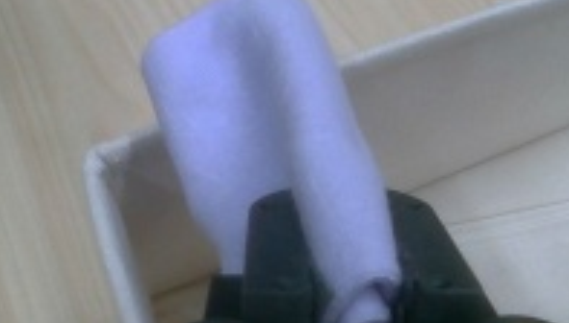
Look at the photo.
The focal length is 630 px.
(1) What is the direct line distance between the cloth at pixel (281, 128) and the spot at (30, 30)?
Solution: Approx. 22.8 centimeters
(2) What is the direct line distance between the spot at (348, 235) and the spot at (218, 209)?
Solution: Approx. 3.9 centimeters
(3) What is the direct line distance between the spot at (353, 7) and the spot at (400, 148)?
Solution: Approx. 12.0 centimeters
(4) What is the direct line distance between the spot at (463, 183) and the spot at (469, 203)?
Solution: Approx. 0.9 centimeters
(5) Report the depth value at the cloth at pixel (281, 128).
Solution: Approx. 10.2 centimeters
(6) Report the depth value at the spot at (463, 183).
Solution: Approx. 25.5 centimeters
